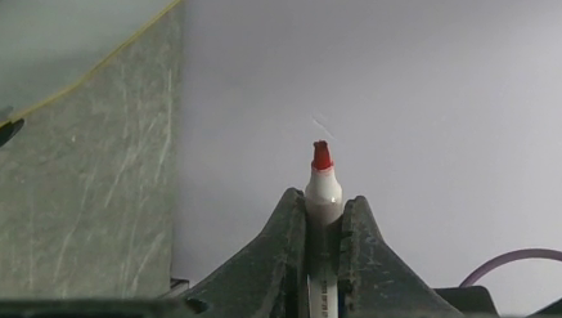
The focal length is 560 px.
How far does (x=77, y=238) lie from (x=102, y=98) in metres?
0.147

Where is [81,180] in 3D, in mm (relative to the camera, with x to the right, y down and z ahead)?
(-197, 21, 587)

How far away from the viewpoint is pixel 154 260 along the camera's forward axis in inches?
30.44

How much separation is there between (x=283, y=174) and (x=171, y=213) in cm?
16.9

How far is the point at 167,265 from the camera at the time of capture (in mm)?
812

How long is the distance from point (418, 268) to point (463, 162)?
16.7 centimetres

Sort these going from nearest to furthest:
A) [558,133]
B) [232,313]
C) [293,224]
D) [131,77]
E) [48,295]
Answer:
[232,313]
[293,224]
[48,295]
[131,77]
[558,133]

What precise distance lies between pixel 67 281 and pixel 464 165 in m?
0.526

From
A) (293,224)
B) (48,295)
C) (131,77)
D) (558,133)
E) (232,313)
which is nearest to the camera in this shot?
(232,313)

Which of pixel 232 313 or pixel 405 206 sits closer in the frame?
pixel 232 313

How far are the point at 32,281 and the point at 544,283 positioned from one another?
0.645 metres

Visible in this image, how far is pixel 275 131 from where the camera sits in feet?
2.777

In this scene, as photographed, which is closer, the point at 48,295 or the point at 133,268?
the point at 48,295

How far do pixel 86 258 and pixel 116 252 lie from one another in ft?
0.199

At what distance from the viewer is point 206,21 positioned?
86.8cm

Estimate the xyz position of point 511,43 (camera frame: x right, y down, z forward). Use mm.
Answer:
(333, -167, 761)

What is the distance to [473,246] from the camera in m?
0.781

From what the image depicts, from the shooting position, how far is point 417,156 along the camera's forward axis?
79.7cm

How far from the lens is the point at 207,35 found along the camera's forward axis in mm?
868

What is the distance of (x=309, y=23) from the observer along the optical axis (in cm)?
83.0

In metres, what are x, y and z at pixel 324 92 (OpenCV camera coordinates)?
(0.067, -0.100, 0.827)

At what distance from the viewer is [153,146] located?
2.435 ft

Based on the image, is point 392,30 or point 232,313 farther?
point 392,30
